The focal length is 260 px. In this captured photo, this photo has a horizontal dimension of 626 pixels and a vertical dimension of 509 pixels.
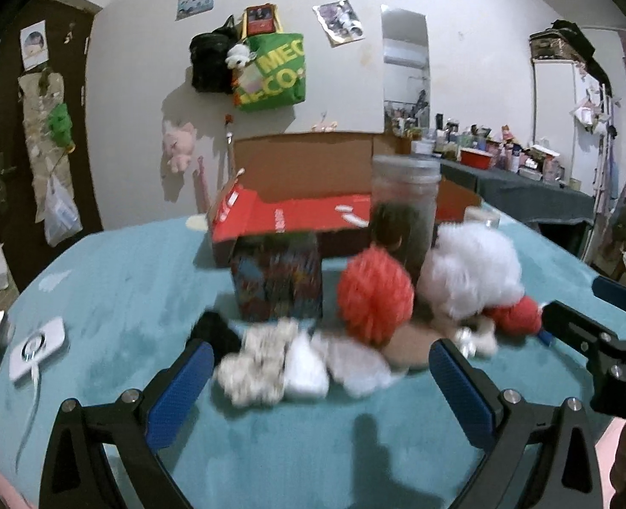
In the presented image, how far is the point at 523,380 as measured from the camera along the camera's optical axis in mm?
128

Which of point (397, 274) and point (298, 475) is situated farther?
point (397, 274)

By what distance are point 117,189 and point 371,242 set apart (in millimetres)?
1610

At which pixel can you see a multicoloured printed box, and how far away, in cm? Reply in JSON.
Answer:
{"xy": [277, 277], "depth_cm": 19.2}

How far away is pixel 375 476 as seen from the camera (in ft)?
0.311

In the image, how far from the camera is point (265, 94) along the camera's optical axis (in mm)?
982

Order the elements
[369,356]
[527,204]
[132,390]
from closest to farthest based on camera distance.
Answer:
[132,390] → [369,356] → [527,204]

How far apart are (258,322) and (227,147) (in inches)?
49.13

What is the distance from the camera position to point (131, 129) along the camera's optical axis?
42.25 inches

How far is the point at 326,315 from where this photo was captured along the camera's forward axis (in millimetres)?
217

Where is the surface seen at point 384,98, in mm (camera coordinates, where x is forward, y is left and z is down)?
(1195, -380, -849)

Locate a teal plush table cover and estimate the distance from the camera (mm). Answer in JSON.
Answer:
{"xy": [128, 277], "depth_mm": 281}

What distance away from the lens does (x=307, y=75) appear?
3.623 feet

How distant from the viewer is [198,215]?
1.595ft

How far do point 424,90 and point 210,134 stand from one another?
1.198 meters

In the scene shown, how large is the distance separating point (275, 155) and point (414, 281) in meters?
0.382

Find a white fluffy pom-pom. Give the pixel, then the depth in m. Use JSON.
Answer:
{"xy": [469, 269], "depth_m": 0.158}

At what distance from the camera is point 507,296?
151 millimetres

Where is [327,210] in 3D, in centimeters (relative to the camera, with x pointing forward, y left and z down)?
(45.7, -2.5, -7.7)

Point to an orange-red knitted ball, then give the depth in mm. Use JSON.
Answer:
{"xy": [373, 296], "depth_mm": 148}

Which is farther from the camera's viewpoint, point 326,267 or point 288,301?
point 326,267
